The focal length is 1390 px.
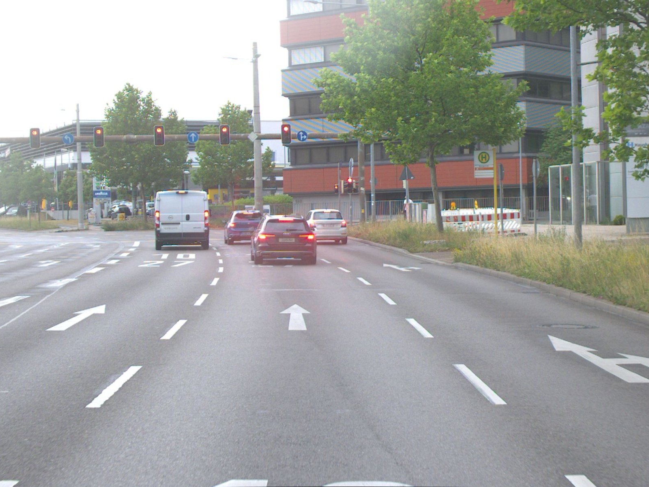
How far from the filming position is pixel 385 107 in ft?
164

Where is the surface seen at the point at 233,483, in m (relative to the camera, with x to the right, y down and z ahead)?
(-0.54, 1.39, 8.15)

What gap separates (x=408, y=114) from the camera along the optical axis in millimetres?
49284

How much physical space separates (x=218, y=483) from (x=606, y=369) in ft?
22.9

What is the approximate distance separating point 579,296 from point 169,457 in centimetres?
1693

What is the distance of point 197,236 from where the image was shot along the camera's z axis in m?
52.1

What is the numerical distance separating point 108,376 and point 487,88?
38.7m

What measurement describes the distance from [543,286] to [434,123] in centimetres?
2338

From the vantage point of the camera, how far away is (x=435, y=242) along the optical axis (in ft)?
161

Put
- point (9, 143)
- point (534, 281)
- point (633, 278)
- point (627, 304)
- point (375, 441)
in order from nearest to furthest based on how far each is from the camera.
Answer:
1. point (375, 441)
2. point (627, 304)
3. point (633, 278)
4. point (534, 281)
5. point (9, 143)

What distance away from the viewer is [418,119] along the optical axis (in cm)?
5012

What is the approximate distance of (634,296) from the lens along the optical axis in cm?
2202

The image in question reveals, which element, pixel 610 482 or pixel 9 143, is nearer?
pixel 610 482

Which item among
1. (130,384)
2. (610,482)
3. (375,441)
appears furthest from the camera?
(130,384)

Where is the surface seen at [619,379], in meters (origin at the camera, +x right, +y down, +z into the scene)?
(2.86, 1.31, 13.47)

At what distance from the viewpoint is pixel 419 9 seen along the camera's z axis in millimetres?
50097

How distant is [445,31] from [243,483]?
44251mm

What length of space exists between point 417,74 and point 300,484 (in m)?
42.9

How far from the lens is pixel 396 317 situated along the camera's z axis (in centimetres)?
2101

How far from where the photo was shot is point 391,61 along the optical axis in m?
49.9

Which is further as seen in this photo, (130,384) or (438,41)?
(438,41)

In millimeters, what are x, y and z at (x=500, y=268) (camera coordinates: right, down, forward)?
(4431, 628, 34870)

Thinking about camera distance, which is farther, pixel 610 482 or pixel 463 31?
pixel 463 31
